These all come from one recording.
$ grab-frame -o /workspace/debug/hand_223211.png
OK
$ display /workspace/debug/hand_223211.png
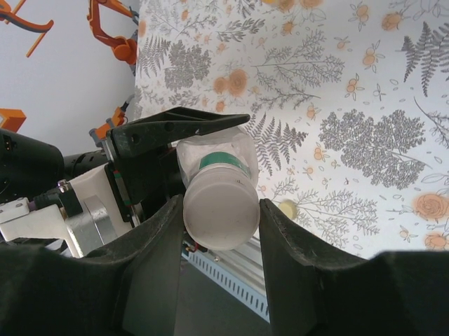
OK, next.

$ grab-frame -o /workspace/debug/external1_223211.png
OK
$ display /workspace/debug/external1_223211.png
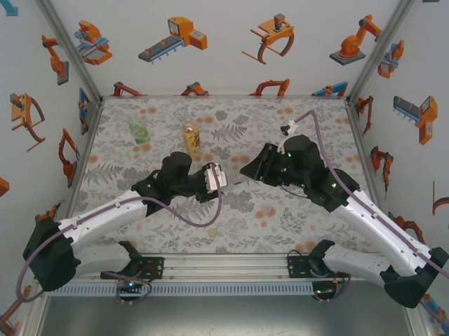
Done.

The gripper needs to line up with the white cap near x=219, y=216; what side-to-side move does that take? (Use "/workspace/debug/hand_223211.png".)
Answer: left by 0.1 cm
